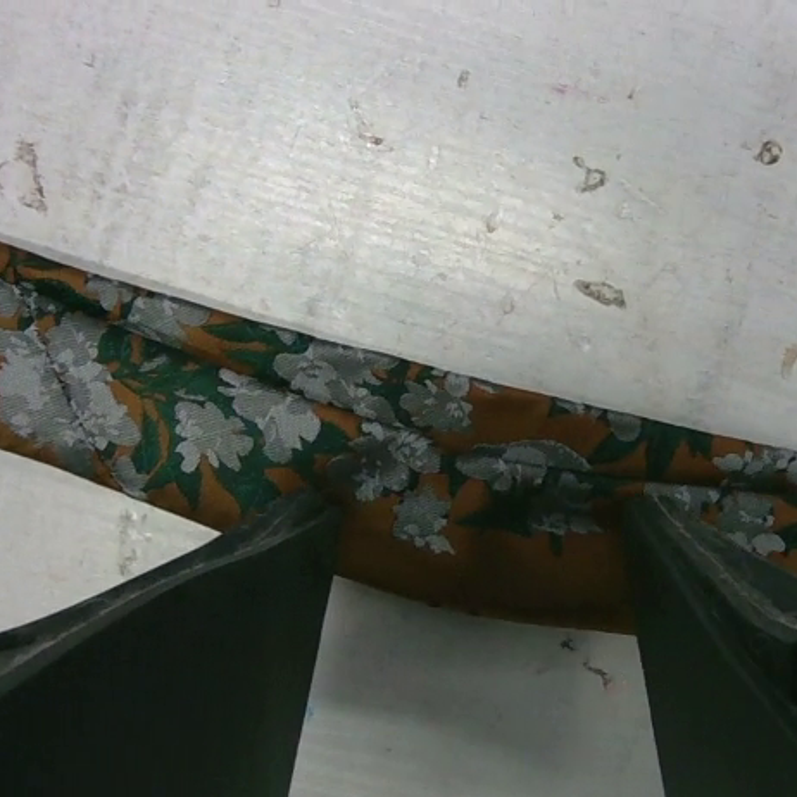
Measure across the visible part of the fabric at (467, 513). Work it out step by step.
Real size ~ 4.8 cm
Edges: (446, 604), (499, 386)
Size in the image = sqrt((499 - 446)**2 + (604 - 386)**2) = 224 px
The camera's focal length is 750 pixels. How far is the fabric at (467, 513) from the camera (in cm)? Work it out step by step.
Depth = focal length * real size / size in the image = 750 * 4.8 / 224 = 16.1 cm
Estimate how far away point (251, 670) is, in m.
0.10
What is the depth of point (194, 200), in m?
0.15
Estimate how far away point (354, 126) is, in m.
0.15
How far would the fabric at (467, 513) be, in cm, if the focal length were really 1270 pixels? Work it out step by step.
Depth = focal length * real size / size in the image = 1270 * 4.8 / 224 = 27.2 cm
